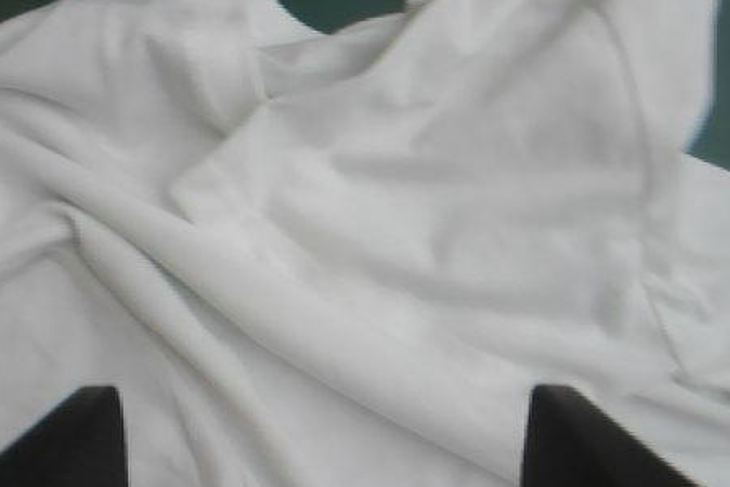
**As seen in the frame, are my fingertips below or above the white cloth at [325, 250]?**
below

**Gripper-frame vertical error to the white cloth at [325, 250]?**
45 millimetres down

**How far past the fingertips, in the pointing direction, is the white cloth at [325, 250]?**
185 millimetres

